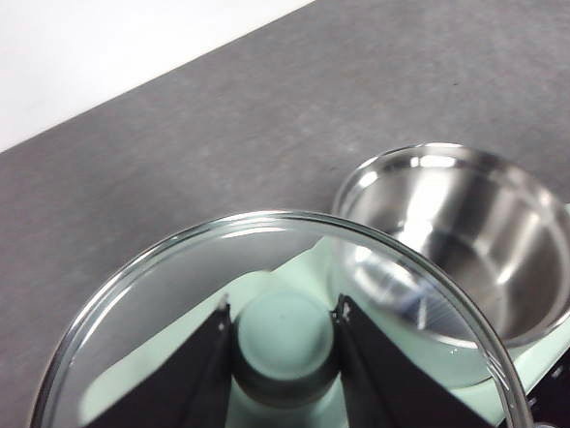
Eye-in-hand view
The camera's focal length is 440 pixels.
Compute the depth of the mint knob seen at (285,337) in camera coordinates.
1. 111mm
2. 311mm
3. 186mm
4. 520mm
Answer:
1
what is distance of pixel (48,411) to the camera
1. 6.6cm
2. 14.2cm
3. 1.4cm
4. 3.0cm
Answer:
2
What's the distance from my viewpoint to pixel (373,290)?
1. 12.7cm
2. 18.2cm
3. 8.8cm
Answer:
2
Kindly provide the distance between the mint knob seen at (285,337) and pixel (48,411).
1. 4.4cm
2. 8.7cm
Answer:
2
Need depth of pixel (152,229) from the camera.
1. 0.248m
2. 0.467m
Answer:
2
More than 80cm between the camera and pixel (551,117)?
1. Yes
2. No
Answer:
2
